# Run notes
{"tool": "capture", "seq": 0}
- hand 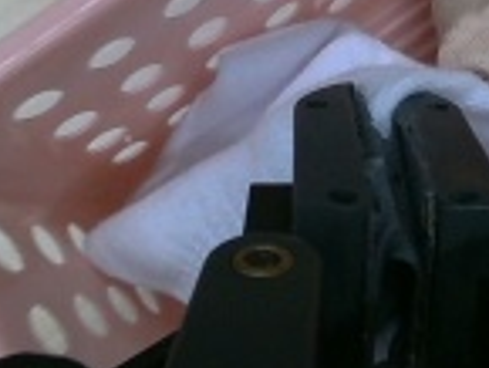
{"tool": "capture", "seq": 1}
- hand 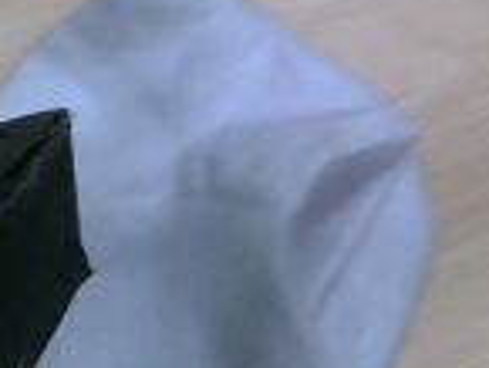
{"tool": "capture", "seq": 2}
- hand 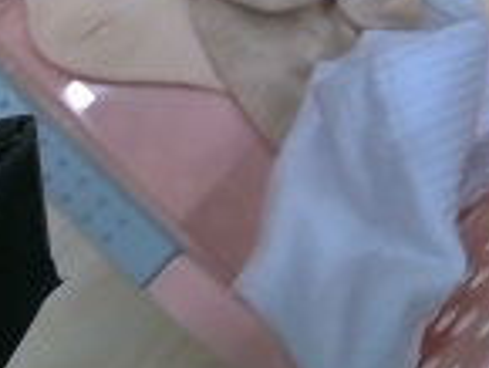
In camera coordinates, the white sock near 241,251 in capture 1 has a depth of 18.2 cm.
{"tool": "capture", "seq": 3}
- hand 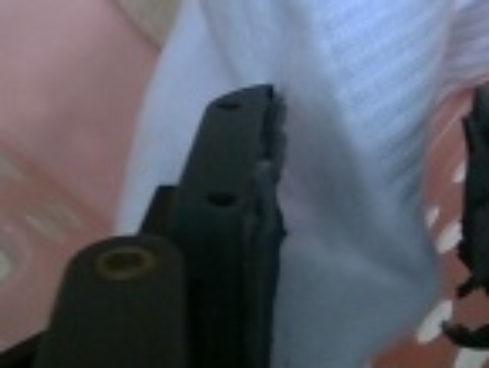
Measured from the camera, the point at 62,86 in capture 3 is 17.0 cm away.
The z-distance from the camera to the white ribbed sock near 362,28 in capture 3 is 10.0 cm.
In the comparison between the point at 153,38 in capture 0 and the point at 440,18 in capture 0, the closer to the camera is the point at 153,38 in capture 0.
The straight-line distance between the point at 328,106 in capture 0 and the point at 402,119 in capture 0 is 1.1 cm.
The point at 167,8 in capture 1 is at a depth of 20.0 cm.
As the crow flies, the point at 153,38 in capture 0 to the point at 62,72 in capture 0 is 1.7 cm.
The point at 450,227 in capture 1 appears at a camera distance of 19.2 cm.
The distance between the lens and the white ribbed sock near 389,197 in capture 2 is 17.3 cm.
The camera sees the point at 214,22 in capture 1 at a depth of 20.0 cm.
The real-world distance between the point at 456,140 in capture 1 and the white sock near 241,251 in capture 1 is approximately 6.7 cm.
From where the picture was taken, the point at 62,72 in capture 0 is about 12.2 cm away.
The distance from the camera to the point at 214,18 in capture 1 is 20.0 cm.
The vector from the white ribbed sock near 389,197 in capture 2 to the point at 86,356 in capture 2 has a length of 11.2 cm.
